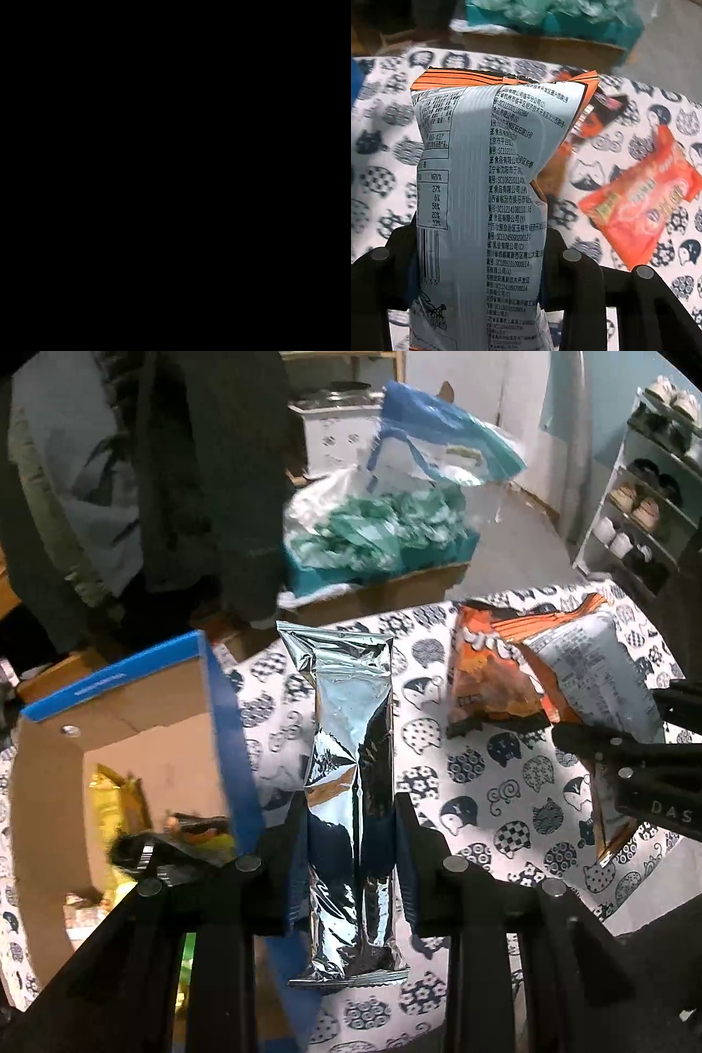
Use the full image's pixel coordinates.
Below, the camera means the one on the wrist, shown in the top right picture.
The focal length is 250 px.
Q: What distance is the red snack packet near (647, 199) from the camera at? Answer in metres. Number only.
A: 0.248
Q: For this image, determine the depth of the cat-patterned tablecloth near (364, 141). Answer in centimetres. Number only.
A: 24.7
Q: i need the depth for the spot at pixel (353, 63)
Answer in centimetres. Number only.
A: 24.8
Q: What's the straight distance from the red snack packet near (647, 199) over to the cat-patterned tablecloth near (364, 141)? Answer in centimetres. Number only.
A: 32.2
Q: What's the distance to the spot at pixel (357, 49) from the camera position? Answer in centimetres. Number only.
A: 67.1
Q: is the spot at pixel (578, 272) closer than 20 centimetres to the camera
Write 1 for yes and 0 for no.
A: 1
